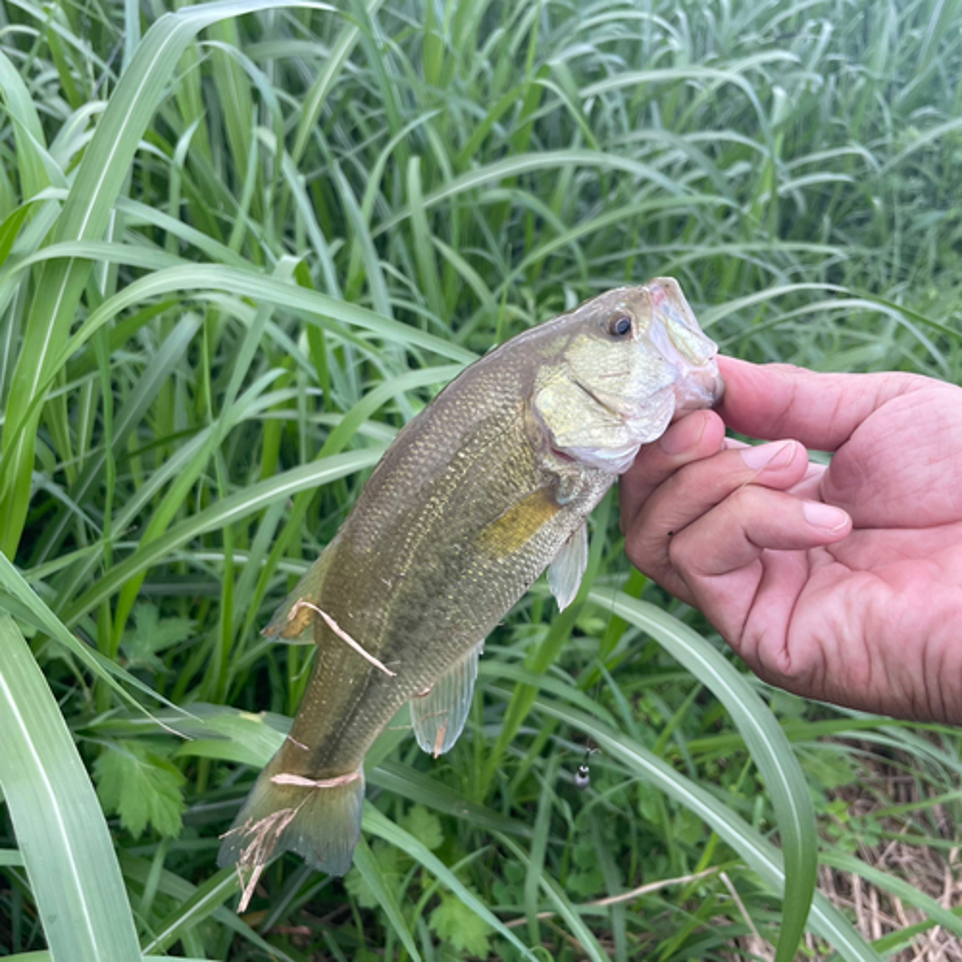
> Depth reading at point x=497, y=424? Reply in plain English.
In camera coordinates, point x=497, y=424 has a depth of 44.2 cm.
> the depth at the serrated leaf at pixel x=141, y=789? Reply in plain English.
The depth at the serrated leaf at pixel x=141, y=789 is 51.3 cm.
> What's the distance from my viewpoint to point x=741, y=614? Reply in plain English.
The camera is separated from point x=741, y=614 by 57.0 cm.
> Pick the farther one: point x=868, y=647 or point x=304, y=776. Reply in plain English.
Between point x=868, y=647 and point x=304, y=776, the greater distance from the camera belongs to point x=868, y=647.
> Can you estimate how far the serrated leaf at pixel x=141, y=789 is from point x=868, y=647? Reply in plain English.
The serrated leaf at pixel x=141, y=789 lies at a distance from point x=868, y=647 of about 34.7 cm.
